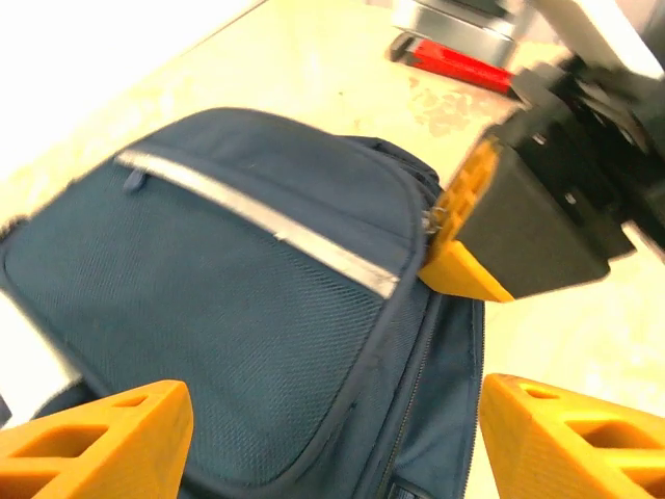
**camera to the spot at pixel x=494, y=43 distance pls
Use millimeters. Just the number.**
125

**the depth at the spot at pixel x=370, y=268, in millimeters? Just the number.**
164

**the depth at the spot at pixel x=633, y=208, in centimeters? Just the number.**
13.1

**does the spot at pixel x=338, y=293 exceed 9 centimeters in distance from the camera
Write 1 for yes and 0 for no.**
1

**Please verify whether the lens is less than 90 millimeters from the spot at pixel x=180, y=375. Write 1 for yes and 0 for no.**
0

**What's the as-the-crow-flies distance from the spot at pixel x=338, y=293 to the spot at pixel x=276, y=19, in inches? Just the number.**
23.2

